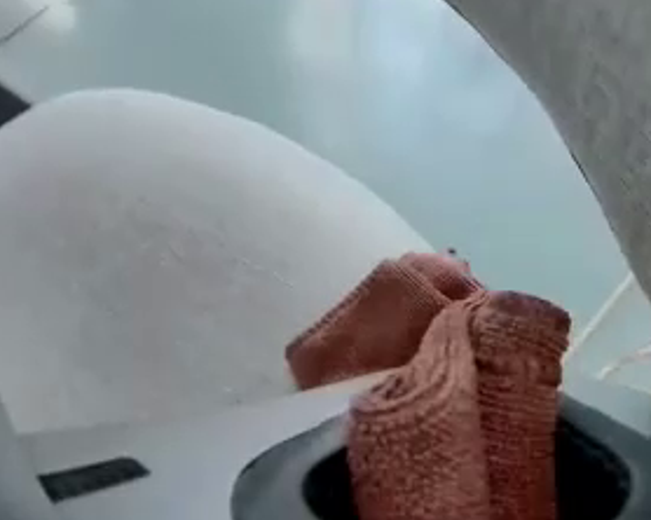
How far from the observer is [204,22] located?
907 millimetres

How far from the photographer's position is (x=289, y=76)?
823 mm

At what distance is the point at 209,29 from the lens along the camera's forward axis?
898 mm

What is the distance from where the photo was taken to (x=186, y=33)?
0.909 metres

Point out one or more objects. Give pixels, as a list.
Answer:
- red cloth (422, 336)

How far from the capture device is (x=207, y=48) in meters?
0.884

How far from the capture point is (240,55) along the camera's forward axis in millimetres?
861

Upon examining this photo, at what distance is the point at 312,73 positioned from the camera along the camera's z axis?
81.0 centimetres
